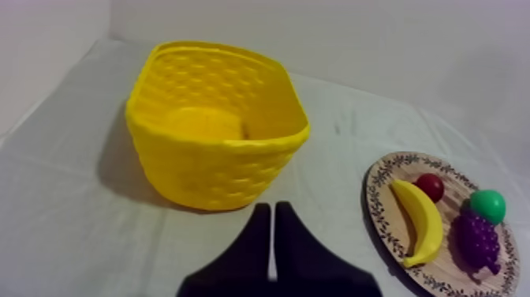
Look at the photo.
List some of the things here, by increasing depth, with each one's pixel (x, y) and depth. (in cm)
1. purple toy grapes: [478, 244], 33.0 cm
2. round patterned plate: [448, 275], 33.1 cm
3. yellow toy banana: [425, 217], 36.5 cm
4. green ball: [490, 204], 39.1 cm
5. red ball: [431, 185], 41.2 cm
6. yellow basket: [210, 126], 45.9 cm

